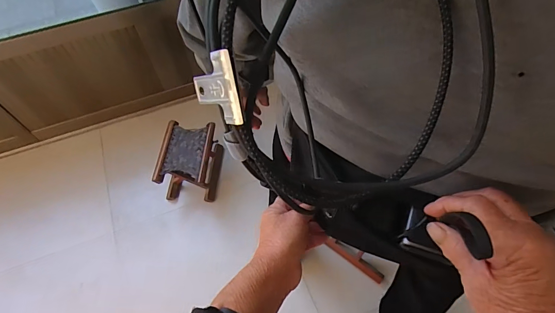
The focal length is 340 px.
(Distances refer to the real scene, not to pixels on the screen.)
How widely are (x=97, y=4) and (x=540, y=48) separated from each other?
286.0cm

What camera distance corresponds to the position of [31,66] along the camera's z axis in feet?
4.359

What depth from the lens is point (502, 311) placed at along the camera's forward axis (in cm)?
23.4

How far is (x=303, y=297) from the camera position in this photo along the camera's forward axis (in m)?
1.173

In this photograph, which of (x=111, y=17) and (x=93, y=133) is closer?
(x=111, y=17)

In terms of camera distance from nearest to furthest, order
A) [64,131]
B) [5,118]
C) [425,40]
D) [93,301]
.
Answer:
[425,40], [93,301], [5,118], [64,131]

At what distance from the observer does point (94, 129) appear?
1658mm

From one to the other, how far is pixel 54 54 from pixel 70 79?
16.7 cm

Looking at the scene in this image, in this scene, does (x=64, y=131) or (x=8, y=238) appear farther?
(x=64, y=131)

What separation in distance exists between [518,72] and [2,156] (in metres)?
1.976

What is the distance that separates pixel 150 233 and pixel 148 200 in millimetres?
135

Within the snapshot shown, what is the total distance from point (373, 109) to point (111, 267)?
1.390m

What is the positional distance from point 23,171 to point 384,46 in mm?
1808

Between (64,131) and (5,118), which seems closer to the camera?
(5,118)

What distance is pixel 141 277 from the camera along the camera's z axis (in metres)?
1.331

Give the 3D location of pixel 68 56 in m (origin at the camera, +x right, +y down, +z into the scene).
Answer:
(-0.839, -0.401, 1.366)

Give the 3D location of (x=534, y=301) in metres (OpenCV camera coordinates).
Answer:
(0.168, 0.095, 0.223)

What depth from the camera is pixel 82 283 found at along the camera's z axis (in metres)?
1.310

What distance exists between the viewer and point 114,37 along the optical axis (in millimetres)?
1390

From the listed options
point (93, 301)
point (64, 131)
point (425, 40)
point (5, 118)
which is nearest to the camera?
point (425, 40)

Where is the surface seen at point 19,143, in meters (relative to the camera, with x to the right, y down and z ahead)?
(-1.229, -0.063, 1.617)

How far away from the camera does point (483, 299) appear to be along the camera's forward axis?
24.4cm

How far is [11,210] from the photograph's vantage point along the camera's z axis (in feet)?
4.800
